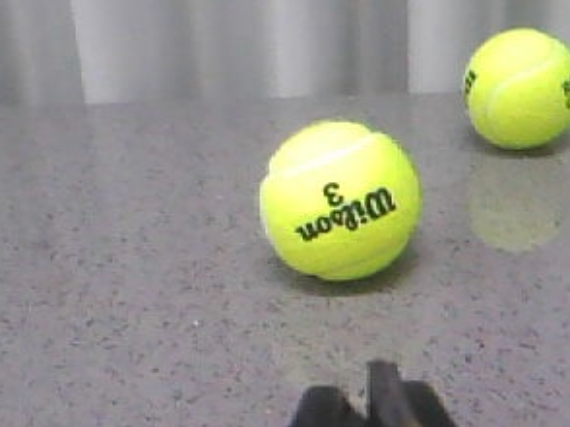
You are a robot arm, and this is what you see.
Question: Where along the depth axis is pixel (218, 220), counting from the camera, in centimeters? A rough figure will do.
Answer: From where the picture was taken, pixel (218, 220) is about 49 cm away.

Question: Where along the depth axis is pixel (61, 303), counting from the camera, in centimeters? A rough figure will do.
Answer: From where the picture was taken, pixel (61, 303) is about 42 cm away.

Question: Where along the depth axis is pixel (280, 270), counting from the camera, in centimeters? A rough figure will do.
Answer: From where the picture was taken, pixel (280, 270) is about 43 cm away.

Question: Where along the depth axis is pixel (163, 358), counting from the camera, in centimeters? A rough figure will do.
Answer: From where the picture was taken, pixel (163, 358) is about 37 cm away.

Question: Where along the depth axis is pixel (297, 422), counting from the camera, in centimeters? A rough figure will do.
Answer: From where the picture was taken, pixel (297, 422) is about 11 cm away.

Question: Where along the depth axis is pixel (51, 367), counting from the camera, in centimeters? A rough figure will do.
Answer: From where the picture was taken, pixel (51, 367) is about 37 cm away.

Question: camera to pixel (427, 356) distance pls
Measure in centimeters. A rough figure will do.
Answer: Along the camera's viewing axis, pixel (427, 356) is 35 cm out.

